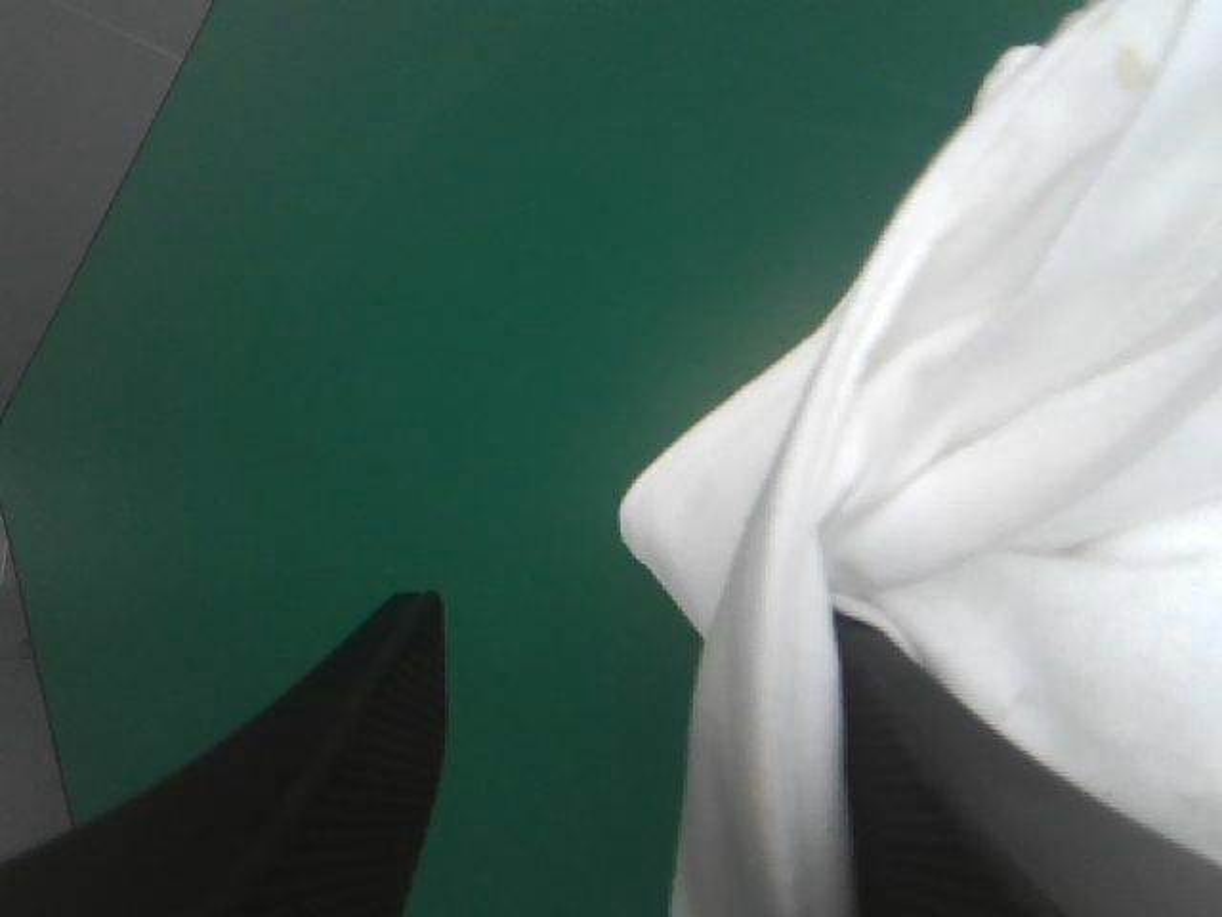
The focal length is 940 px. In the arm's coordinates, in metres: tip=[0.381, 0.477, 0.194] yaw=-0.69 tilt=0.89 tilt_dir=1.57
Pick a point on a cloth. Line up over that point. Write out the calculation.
Cloth: pixel (1024, 472)
Spot straight below the gripper: (883, 677)
Offset right in the picture ≈ 0.039 m
Offset up in the picture ≈ 0.030 m
Picture right, in the arm's axes = (cos(yaw), sin(yaw)) = (cos(-0.69), sin(-0.69)) = (0.771, -0.637)
Picture up, in the arm's axes = (-sin(yaw), cos(yaw)) = (0.637, 0.771)
Move = offset right × picture right + offset up × picture up = 0.039 × (0.771, -0.637) + 0.030 × (0.637, 0.771) = (0.049, -0.002) m
Target = tip + move = (0.381, 0.477) + (0.049, -0.002) = (0.430, 0.475) m
Distance to move = √(0.049² + (-0.002)²) = 0.049 m
Lined up already (within 0.02 m)? 0.049 ≥ 0.02, so no
